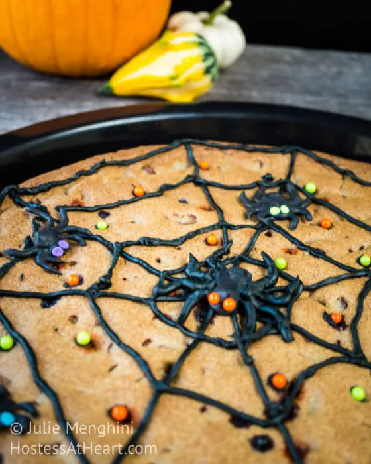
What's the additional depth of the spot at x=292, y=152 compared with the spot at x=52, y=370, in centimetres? 14.6 centimetres.
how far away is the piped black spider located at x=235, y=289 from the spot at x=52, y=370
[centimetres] 11.1 centimetres.
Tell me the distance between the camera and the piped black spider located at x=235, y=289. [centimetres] 47.2 centimetres.
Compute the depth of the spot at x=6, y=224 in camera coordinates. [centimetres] 51.2 centimetres.
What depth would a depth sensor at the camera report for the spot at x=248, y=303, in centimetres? 46.8 centimetres.
